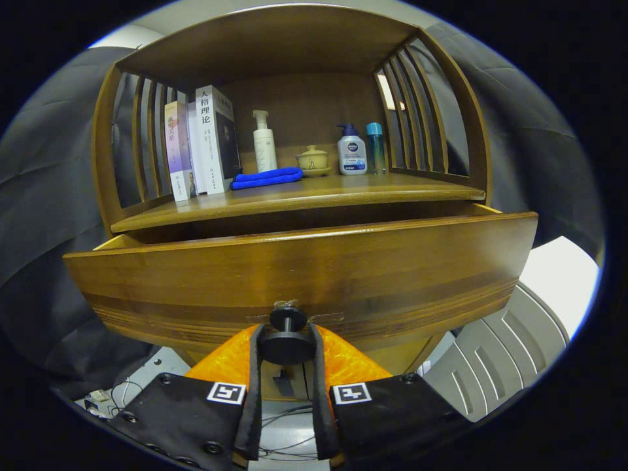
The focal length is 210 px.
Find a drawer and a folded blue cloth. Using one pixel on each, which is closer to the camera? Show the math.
Drawer: pixel (299, 274), depth ~ 13.6 cm
Folded blue cloth: pixel (267, 178), depth ~ 37.7 cm
Comparison: 13.6 < 37.7
Answer: drawer
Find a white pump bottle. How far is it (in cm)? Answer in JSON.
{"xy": [264, 141], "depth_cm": 39.9}
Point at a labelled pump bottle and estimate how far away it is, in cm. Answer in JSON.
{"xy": [352, 152], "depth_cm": 41.3}
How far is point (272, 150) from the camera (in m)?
0.414
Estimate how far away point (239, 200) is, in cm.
24.6
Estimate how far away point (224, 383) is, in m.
0.067
